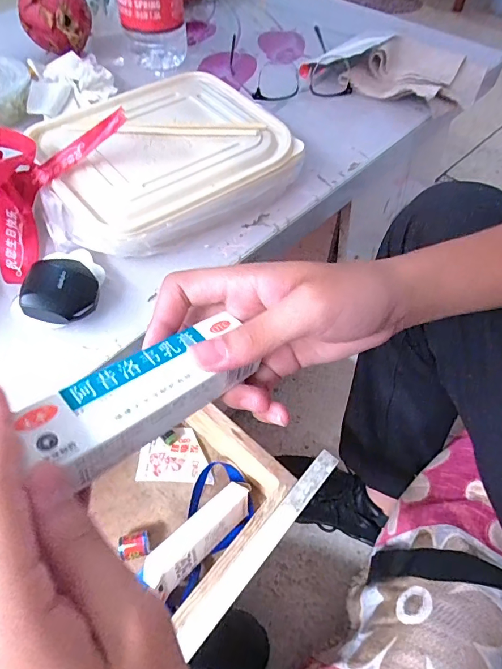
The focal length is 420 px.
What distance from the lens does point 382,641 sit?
1.189 ft

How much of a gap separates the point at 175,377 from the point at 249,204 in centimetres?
24.7

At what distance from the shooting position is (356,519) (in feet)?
1.852

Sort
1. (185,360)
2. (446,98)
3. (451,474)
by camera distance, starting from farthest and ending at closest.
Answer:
(446,98), (451,474), (185,360)

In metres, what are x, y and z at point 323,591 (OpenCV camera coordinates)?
(0.102, 0.362, 0.593)

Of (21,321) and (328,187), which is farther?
(328,187)

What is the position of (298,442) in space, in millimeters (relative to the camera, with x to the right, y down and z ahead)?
(81, 185, 721)

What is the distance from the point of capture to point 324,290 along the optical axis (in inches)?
8.04

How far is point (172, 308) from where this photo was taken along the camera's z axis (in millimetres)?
225

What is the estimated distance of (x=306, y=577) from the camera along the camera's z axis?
604 mm

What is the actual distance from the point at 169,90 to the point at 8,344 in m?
0.316

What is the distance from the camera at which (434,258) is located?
25.3 centimetres

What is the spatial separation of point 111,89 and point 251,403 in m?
0.476

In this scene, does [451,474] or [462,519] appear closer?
[462,519]

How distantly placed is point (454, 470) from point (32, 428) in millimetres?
423

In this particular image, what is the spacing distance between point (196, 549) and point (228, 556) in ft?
0.117

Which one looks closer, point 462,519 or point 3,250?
point 3,250

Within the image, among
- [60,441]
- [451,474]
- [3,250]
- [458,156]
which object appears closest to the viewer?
[60,441]

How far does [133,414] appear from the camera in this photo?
0.608 feet

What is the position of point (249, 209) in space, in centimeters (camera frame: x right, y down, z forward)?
(-0.1, -11.9, 40.2)

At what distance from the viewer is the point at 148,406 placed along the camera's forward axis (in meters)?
0.190

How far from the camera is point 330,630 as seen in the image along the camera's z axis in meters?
0.566

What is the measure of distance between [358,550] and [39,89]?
0.736m
